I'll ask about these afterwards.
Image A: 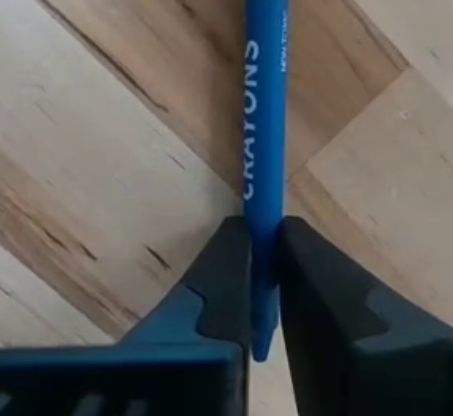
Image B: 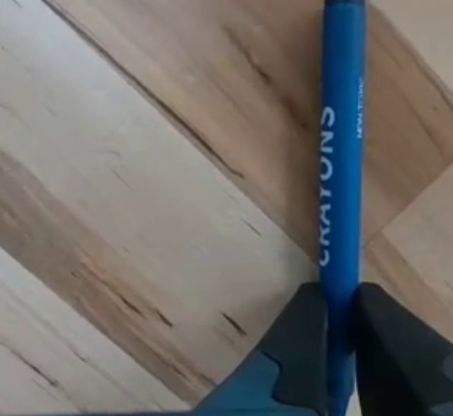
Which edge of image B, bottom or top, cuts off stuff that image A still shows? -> bottom
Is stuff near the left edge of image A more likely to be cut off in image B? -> no
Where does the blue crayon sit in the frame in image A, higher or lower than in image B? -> higher
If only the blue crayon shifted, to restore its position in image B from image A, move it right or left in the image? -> right
